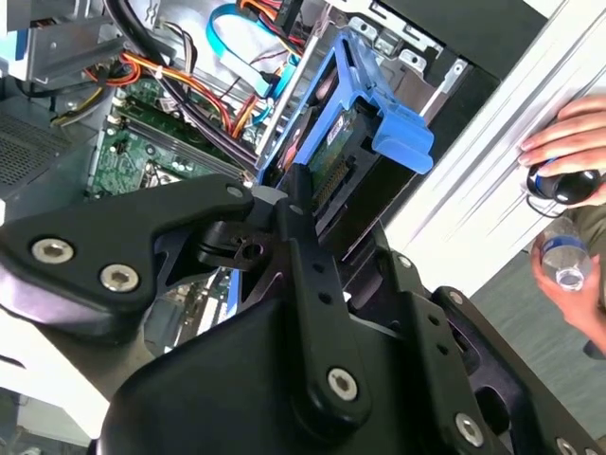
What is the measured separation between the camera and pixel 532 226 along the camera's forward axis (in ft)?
1.54

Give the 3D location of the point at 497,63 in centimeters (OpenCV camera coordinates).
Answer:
(10.8, -9.0, 20.6)

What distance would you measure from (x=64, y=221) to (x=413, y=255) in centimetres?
47.4

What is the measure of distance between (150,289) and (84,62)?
29.3cm

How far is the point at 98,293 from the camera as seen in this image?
6.2cm

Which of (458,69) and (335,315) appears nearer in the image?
(335,315)

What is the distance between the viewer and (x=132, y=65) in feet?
1.08

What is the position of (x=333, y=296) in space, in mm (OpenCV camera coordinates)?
(7, 16, 84)

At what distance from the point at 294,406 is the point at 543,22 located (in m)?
0.23

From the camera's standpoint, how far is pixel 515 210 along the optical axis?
459 mm

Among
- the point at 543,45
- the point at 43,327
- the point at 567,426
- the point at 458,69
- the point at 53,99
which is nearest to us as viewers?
the point at 43,327

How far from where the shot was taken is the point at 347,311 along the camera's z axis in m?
0.08

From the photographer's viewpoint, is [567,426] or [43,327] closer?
[43,327]

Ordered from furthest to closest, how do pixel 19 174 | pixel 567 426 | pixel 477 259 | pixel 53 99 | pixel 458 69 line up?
pixel 477 259, pixel 53 99, pixel 19 174, pixel 458 69, pixel 567 426

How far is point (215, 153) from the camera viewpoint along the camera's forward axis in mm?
382

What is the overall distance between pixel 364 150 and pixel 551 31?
35.6cm

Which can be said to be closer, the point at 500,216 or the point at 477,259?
the point at 500,216

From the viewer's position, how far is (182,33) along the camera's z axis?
0.32 m

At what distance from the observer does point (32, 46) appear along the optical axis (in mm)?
224

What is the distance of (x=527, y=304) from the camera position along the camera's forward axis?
172.4cm

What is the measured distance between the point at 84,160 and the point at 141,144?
0.07 meters

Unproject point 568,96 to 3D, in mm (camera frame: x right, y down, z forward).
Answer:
(276, -134, 383)

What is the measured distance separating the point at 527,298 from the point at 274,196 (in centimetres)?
192.2
